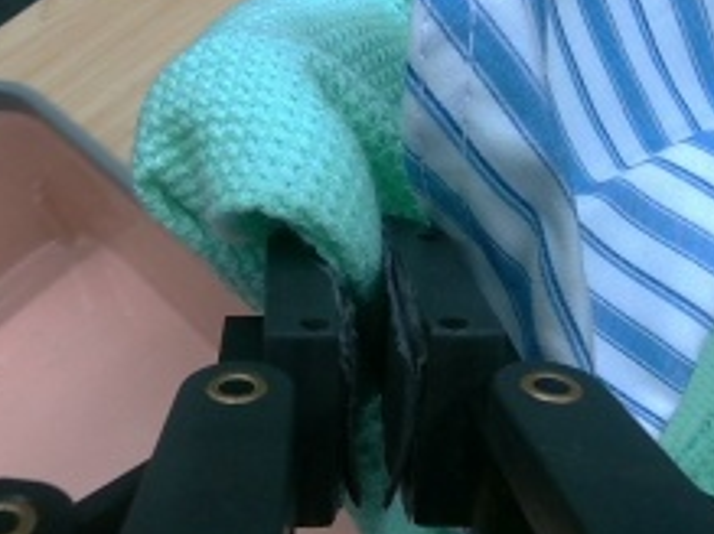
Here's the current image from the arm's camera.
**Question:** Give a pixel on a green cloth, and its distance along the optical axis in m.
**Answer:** (265, 144), 0.092 meters

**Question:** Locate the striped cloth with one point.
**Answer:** (660, 112)

